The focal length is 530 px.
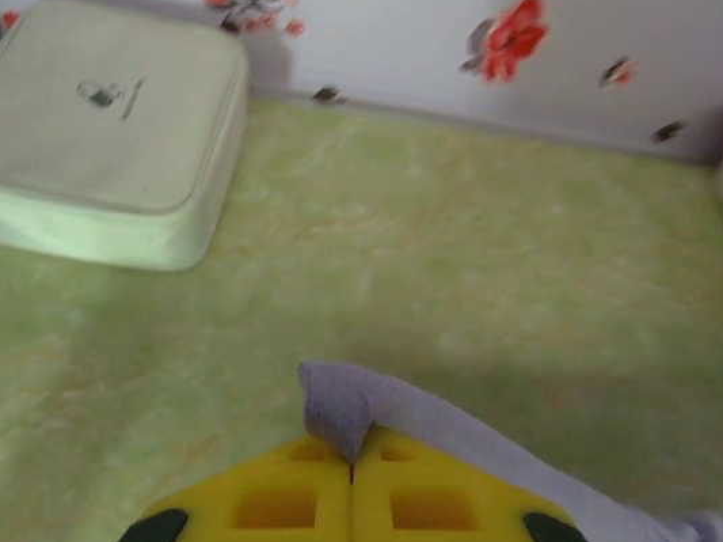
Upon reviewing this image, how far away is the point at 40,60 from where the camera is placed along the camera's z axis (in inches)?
19.06

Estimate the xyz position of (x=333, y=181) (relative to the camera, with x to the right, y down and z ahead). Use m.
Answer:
(-0.033, -0.102, 0.607)

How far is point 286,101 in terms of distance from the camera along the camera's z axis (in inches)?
26.24

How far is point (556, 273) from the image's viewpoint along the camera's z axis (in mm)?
607

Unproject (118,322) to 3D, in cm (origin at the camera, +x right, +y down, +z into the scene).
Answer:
(-21.7, 4.6, 46.9)

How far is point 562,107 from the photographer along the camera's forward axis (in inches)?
28.20

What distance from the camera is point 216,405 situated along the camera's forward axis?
0.451 metres

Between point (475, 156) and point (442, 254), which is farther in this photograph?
point (475, 156)

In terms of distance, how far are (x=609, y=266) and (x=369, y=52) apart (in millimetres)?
383

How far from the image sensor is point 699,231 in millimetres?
695

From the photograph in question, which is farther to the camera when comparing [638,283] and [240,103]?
[638,283]

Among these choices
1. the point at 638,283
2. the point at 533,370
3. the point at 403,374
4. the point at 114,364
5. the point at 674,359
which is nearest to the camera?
the point at 114,364

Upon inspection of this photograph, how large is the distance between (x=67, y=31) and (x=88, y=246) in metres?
0.224

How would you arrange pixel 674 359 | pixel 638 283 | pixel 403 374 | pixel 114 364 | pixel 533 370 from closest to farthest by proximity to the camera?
pixel 114 364 → pixel 403 374 → pixel 533 370 → pixel 674 359 → pixel 638 283

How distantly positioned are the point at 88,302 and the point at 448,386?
13.33 inches

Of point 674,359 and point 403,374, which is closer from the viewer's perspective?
point 403,374

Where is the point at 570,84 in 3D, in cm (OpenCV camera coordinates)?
(26.9, -24.0, 68.5)

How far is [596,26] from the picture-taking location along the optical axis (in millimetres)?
617

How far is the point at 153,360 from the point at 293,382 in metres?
0.123

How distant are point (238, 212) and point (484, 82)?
1.185 feet

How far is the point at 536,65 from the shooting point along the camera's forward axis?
2.167 ft

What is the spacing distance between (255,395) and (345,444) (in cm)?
40.0

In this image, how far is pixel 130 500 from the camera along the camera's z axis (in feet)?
1.314
